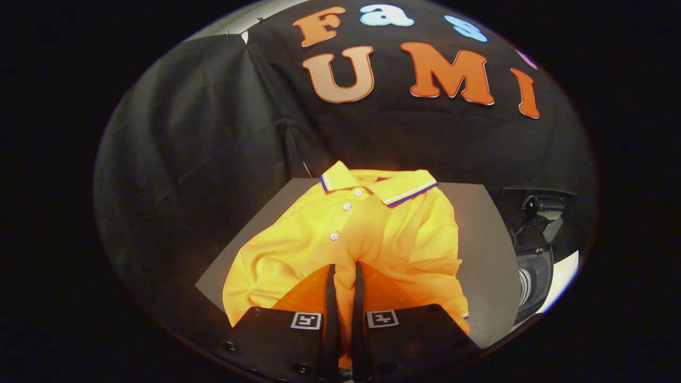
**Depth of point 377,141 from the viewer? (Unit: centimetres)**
roughly 77.4cm

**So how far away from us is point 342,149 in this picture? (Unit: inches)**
roughly 34.4in

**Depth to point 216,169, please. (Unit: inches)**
roughly 21.1in

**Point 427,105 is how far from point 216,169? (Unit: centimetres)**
roughly 91.7cm

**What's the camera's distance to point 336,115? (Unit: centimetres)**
roughly 74.5cm

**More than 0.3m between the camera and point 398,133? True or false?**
true

